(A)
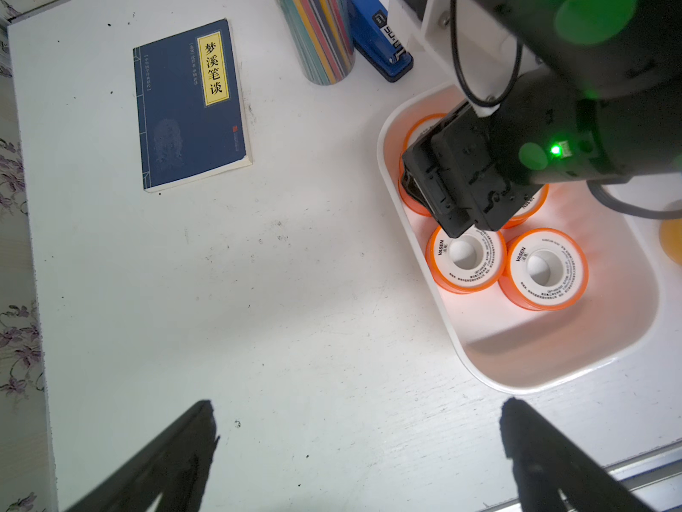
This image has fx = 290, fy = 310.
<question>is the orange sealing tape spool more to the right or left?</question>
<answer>right</answer>
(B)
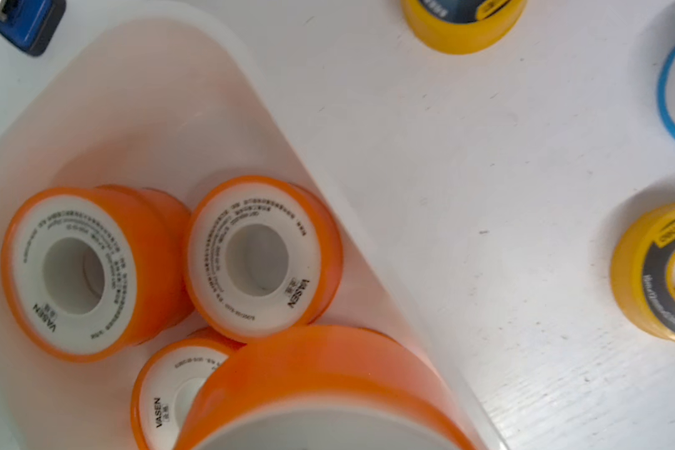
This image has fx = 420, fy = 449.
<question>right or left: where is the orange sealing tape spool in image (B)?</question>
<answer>left</answer>
